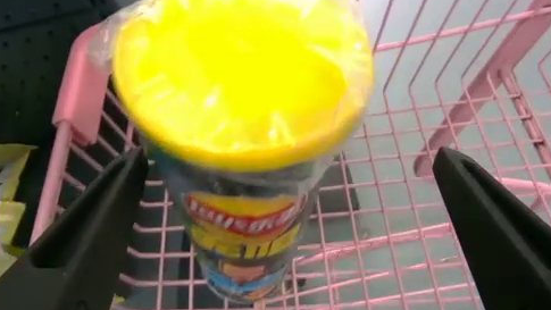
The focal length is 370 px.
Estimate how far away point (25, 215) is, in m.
0.446
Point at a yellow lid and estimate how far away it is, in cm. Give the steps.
Pixel: (242, 63)
Endpoints: (114, 53), (369, 88)
Span in pixels = √((369 − 114)² + (88 − 53)²) = 257 px
Physical span ≈ 6.9 cm
Depth = focal length × physical span ÷ span in pixels = 370 × 6.9 ÷ 257 = 9.9 cm
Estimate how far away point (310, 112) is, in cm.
9.4
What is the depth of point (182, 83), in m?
0.096
